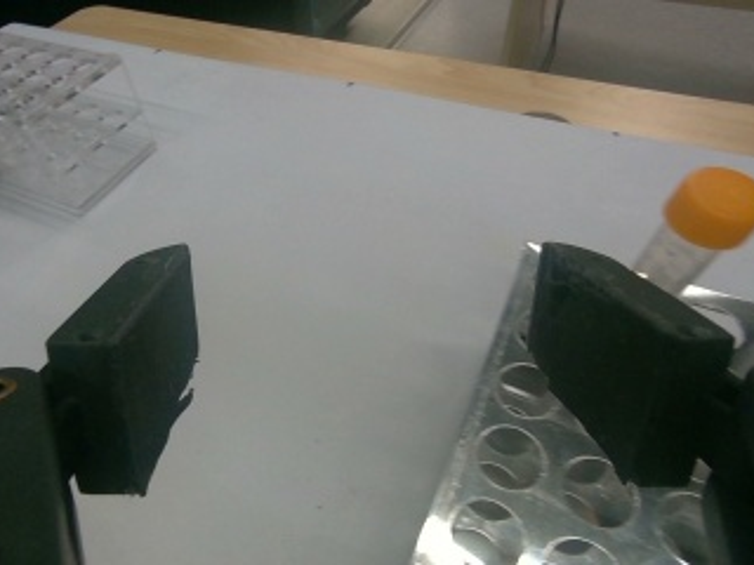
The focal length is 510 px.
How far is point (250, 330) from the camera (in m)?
0.269
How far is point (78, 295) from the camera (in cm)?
29.4
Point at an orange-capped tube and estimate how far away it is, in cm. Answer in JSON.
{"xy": [717, 205], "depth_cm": 12.8}
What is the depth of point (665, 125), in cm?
38.5
